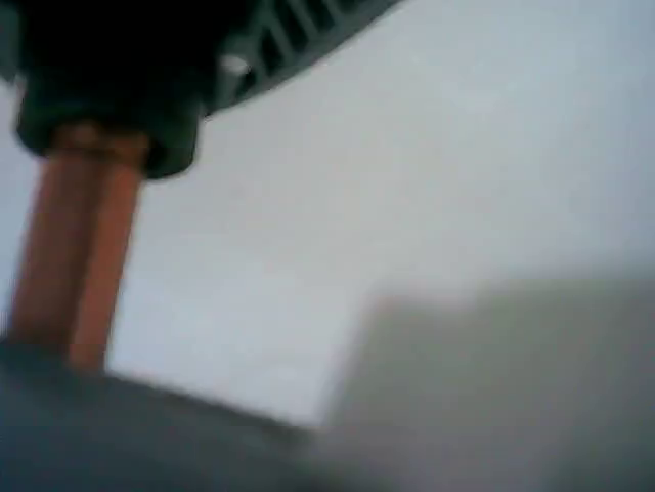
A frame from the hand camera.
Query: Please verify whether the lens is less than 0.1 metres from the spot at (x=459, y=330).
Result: nope
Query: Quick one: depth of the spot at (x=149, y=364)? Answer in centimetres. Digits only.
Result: 23.4
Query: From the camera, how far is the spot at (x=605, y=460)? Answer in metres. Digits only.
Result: 0.172
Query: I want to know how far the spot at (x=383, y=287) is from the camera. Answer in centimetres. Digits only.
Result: 24.7
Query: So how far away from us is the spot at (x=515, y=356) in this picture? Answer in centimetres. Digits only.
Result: 20.8
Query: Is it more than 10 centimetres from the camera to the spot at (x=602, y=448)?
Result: yep
